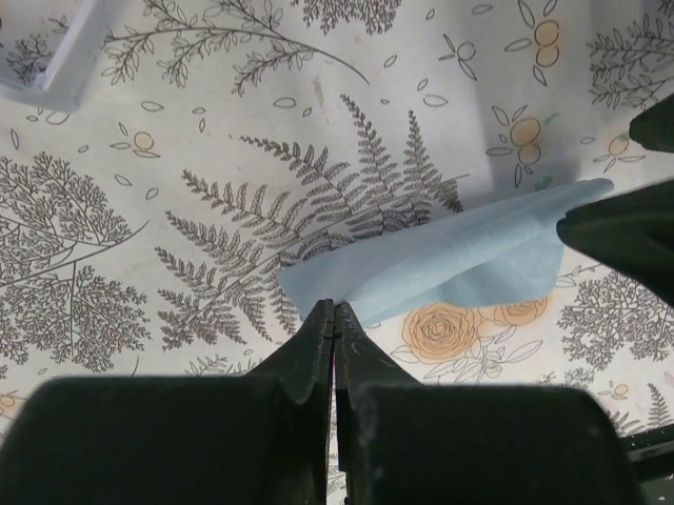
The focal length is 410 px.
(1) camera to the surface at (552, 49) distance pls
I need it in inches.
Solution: It's roughly 6.2in from the lens.
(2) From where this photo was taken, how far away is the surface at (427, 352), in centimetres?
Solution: It's roughly 21.1cm from the lens.
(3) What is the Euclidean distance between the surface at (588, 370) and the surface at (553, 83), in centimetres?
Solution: Looks like 15.3cm.
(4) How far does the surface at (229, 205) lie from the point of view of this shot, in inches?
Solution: Around 6.9in.
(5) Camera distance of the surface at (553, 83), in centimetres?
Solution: Its depth is about 16.4cm.
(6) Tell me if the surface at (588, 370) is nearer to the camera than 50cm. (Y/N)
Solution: Y
